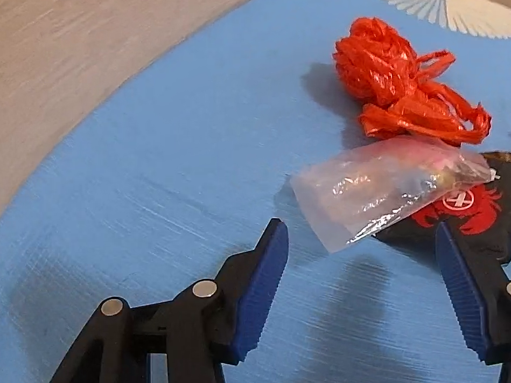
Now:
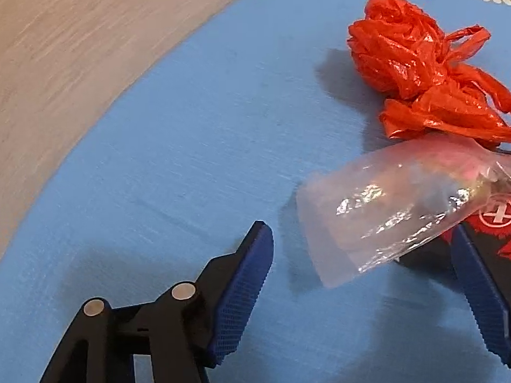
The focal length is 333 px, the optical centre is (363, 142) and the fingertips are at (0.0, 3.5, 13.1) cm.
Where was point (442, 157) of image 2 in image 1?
[414, 152]
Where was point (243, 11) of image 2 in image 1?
[235, 22]
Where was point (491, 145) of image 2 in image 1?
[454, 144]
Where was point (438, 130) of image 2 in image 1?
[408, 131]
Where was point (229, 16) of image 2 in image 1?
[223, 25]
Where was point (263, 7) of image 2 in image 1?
[253, 20]
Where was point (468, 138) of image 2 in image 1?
[434, 137]
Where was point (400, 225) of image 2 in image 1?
[381, 202]
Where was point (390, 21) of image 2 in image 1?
[372, 39]
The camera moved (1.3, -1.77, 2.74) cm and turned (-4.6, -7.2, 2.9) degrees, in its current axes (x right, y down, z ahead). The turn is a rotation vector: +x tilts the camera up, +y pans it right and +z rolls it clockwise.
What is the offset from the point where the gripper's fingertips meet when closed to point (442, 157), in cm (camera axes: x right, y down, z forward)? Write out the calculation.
Match in image 1: (414, 152)
Lens distortion: small
Without the rotation = (414, 152) rotated by (4.6, 7.2, -2.9) degrees = (458, 121)
Disparity in y = 121 - 157 = -36 px
Pixels from centre = 121 - 142 = -21 px
Depth = (focal length * move down - pixels from centre * move ahead) / disparity = (333 * (-1.77) - (-21) * 2.74) / (-36) = (-589.41 - (-57.54)) / (-36) = -531.87 / (-36) = 14.8 cm
Right of the camera = (x - centre x) * depth / focal length = (442 - 363) * 14.8 / 333 = 3.5 cm
Down from the camera = (y - centre y) * depth / focal length = (157 - 142) * 14.8 / 333 = 0.7 cm
From the fingertips = (right, down, depth) - fingertips = (3.5, 0.7, 14.8) - (0.0, 3.5, 13.1) = (3.5, -2.8, 1.7) cm
Would the fingertips close on that exact spot? no
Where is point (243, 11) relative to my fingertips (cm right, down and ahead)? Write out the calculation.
Match in image 1: (235, 22)
Lens distortion: large, but it mostly cancels out here
Without the rotation = (235, 22) rotated by (4.6, 7.2, -2.9) degrees = (271, 2)
Disparity in x = 271 - 243 = 28 px
Pixels from centre = 271 - 363 = -92 px
Depth = (focal length * move right - pixels from centre * move ahead) / disparity = (333 * 1.3 - (-92) * 2.74) / 28 = (432.9 - (-252.08)) / 28 = 684.98 / 28 = 24.5 cm
Right of the camera: about -9.9 cm
Down from the camera: about -10.7 cm
From the fingertips = (right, down, depth) - fingertips = (-9.9, -10.7, 24.5) - (0.0, 3.5, 13.1) = (-9.9, -14.2, 11.4) cm
Would the fingertips close on that exact spot? no
